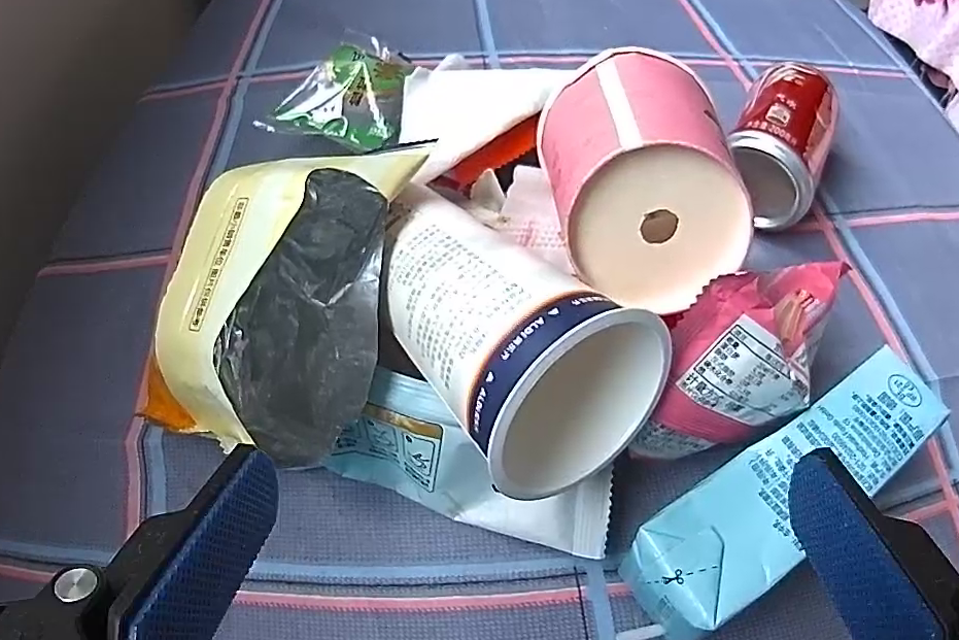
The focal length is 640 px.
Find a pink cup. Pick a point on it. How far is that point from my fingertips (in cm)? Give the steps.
Where the fingertips would meet: at (526, 447), depth: about 13.1 cm
Pink cup: at (649, 187), depth: about 17.0 cm
Ahead = object depth - fingertip depth = 17.0 - 13.1 = 3.9 cm
Right of the fingertips: about 3.3 cm
Down from the fingertips: about -6.1 cm
Total distance = sqrt(ahead^2 + right^2 + down^2) = sqrt(3.9^2 + 3.3^2 + (-6.1)^2) = 8.0 cm
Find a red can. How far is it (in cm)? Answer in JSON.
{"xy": [788, 136], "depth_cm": 27.6}
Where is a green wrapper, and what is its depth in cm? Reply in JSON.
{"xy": [345, 100], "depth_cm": 32.1}
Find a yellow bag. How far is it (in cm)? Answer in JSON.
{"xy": [236, 270], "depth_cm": 17.5}
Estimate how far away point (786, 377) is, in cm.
17.9
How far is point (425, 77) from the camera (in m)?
0.28
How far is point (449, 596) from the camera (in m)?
0.20
